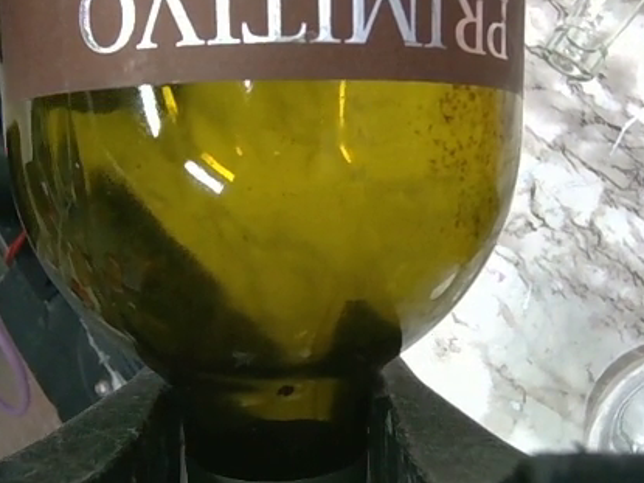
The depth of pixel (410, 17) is 0.082m.
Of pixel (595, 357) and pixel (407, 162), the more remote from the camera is pixel (595, 357).
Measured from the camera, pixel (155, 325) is 0.092m away.
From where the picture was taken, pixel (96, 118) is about 0.083m away.
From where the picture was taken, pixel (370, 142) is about 0.082m away.
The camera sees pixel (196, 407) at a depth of 0.103m.
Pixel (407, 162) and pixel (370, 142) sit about 0.006m from each other.
